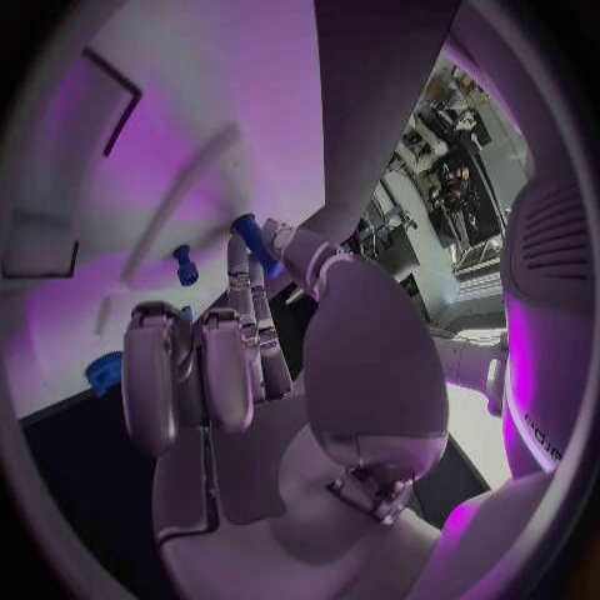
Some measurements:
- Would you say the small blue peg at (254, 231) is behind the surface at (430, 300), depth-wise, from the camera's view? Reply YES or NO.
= NO
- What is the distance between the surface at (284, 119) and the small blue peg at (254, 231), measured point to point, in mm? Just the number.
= 64
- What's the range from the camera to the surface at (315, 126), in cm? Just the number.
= 9.2
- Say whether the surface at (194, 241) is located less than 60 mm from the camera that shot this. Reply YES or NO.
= NO
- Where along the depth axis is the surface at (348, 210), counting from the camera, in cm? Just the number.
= 31.2
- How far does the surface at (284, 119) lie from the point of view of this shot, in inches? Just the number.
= 3.0
